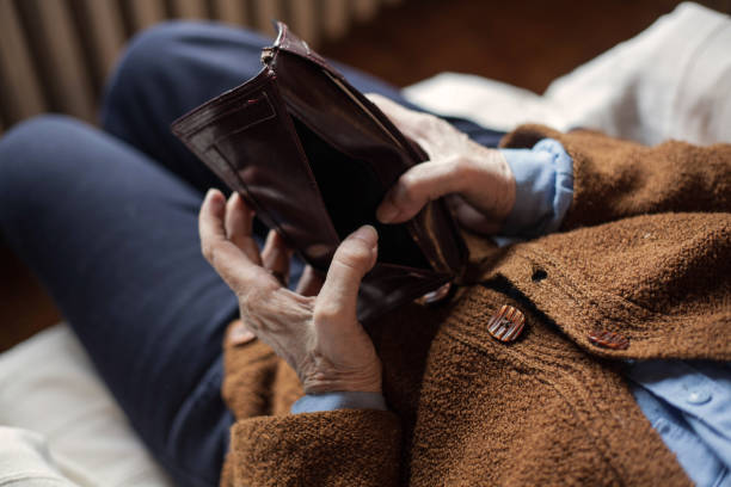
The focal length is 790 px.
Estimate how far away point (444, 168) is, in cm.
40.0
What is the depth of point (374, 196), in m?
0.401
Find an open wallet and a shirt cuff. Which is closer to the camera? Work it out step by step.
Open wallet: pixel (323, 171), depth ≈ 38.8 cm
Shirt cuff: pixel (539, 189), depth ≈ 43.1 cm
Depths: 38.8 < 43.1
Answer: open wallet
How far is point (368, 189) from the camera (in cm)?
39.9
